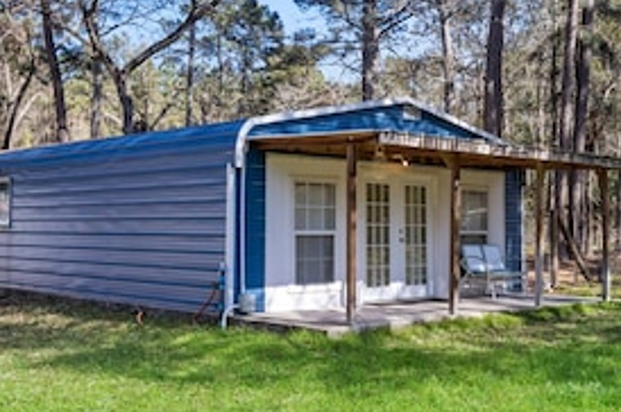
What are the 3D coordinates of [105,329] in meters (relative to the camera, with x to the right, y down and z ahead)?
(-2.20, 1.32, 9.22)

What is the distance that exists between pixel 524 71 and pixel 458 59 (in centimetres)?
394

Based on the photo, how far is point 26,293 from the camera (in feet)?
40.3

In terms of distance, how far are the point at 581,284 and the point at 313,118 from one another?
6.67m

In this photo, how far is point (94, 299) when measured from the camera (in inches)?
434

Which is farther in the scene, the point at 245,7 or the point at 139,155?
the point at 245,7

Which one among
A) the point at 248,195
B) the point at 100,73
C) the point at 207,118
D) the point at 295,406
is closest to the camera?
the point at 295,406

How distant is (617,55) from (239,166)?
1849 cm

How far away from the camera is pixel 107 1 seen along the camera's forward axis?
762 inches

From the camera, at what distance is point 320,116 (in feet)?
30.8

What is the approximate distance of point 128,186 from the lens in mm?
10442

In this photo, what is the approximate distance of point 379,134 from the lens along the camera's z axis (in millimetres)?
7576

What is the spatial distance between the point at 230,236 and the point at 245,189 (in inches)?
20.8

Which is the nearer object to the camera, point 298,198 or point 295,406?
point 295,406

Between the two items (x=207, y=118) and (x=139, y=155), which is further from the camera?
(x=207, y=118)

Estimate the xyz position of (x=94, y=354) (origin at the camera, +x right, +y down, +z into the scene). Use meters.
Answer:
(-1.94, 1.33, 7.69)

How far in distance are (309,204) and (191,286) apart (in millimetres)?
1617

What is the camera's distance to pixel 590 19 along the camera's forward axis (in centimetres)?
1832

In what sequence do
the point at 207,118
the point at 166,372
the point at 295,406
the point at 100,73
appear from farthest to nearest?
the point at 207,118, the point at 100,73, the point at 166,372, the point at 295,406

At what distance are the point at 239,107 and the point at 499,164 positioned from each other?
17.9 m

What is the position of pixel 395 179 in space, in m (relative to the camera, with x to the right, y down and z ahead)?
(1.06, -0.33, 10.54)

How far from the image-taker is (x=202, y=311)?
9.22 m

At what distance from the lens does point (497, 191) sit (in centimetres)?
1192
